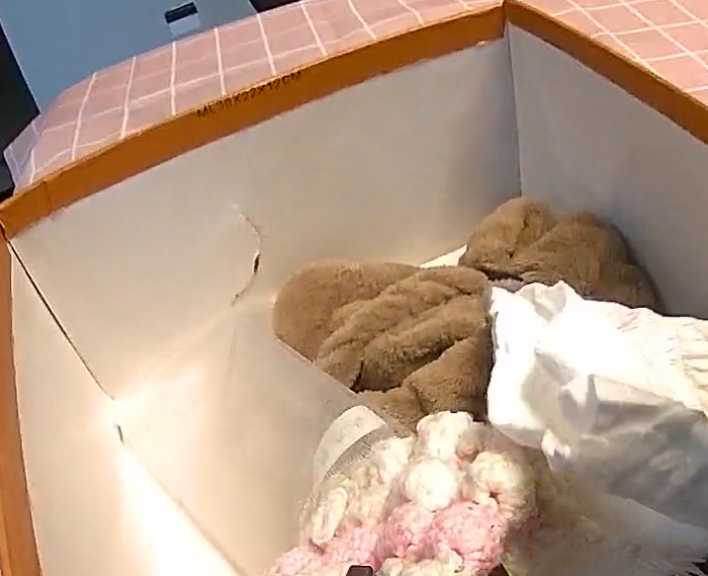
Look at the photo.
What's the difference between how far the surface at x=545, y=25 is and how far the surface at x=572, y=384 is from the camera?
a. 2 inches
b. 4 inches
b.
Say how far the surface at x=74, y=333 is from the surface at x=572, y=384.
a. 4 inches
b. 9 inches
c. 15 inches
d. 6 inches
b.
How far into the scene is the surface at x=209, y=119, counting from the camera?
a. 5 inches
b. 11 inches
b.
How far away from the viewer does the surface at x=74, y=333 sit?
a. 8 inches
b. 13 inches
b.
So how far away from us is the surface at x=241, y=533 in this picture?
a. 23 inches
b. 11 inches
b.
